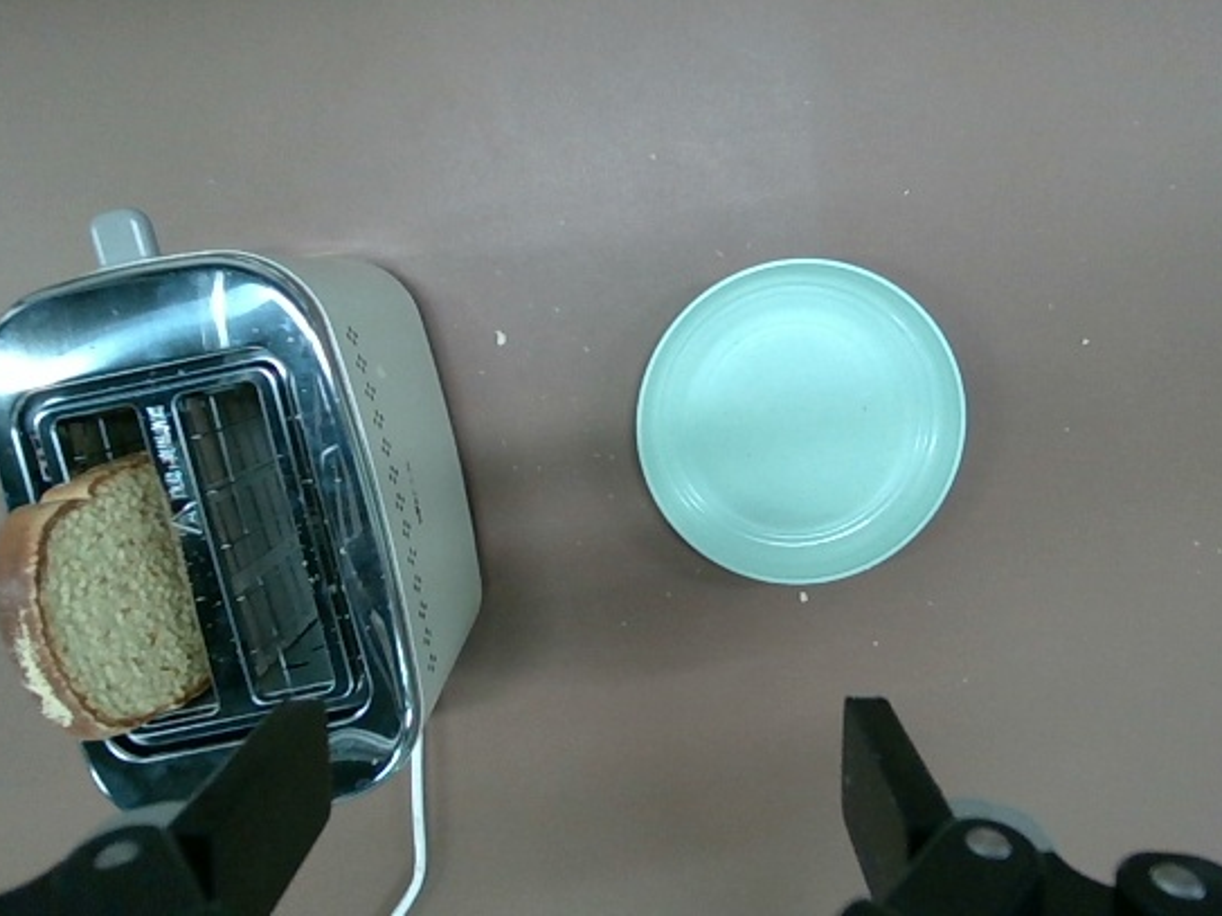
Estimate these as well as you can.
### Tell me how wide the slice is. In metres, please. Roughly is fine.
0.07 m wide.

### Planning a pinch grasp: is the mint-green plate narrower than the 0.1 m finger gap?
no

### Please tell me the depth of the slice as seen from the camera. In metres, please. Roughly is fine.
Roughly 0.34 m from the viewpoint.

